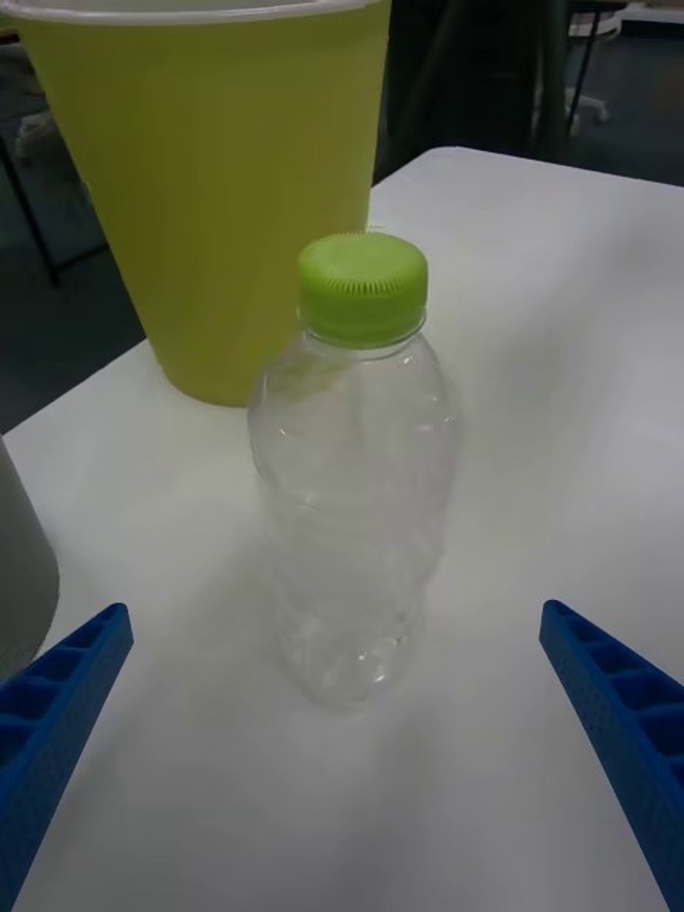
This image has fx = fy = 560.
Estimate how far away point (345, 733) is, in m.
0.249
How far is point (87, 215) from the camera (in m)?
2.363
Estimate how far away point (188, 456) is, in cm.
37.2
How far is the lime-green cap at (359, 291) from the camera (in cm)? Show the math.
True size ≈ 2.9 cm
Edges: (299, 291), (426, 291)
Size in the image = 426 - 299 = 127 px
Depth = focal length × true size / size in the image = 560 × 2.9 / 127 = 12.8 cm
